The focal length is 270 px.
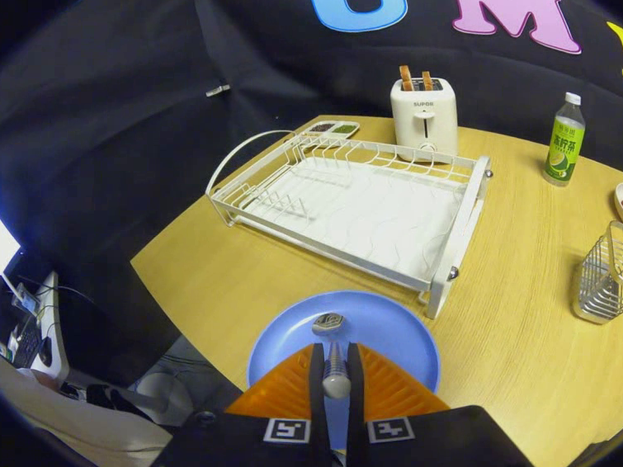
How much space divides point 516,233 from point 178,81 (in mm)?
1057

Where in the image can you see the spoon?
(334, 362)

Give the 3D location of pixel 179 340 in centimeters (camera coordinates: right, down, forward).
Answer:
(-63.4, 56.0, 106.8)

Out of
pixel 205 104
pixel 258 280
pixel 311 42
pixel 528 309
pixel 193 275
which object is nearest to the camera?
pixel 528 309

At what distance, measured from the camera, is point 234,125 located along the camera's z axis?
3.060 ft

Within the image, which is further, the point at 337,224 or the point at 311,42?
the point at 311,42

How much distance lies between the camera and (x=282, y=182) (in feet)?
1.80

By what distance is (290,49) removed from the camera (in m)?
0.70

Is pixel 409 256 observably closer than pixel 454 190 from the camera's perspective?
Yes

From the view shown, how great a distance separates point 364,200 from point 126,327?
109.6 centimetres

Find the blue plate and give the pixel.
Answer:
(381, 329)

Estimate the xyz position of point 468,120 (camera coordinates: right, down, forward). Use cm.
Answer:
(42.9, -37.5, 60.5)

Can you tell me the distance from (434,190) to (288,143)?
1.028 ft

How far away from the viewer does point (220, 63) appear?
76.9 centimetres

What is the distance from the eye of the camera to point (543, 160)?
1.351 feet

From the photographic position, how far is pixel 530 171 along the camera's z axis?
40.0cm

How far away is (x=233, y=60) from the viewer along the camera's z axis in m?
0.78

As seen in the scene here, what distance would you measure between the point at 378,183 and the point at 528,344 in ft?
1.23

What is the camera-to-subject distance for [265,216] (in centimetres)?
48.4
